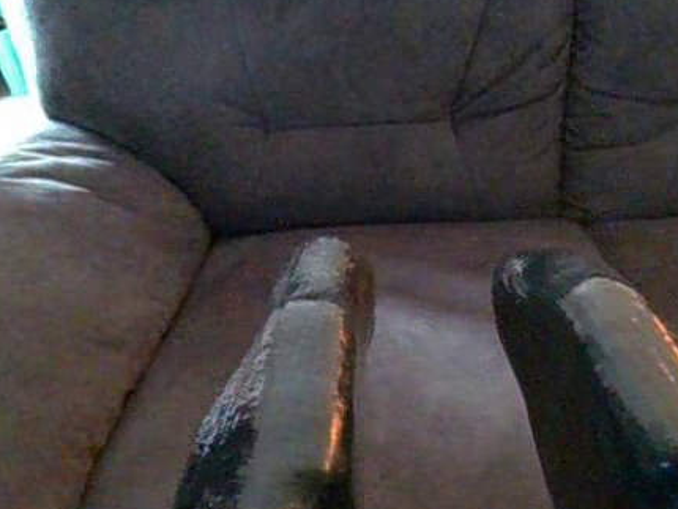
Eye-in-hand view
- What's nearer the camera in this picture, the spot at column 440, row 505 or the seat cushion at pixel column 394, row 363?
= spot at column 440, row 505
- The seat cushion at pixel column 394, row 363 to the spot at column 579, row 251, how far in millimeters?
= 312
- Estimate the distance from the camera to the spot at column 120, row 315. (in millimeters)
= 580
- Does the gap between the lens and the spot at column 574, row 298 exceed 40 millimeters?
= Yes.
- Could you estimate how far the spot at column 93, row 500 is from the camera in millimeters?
= 481
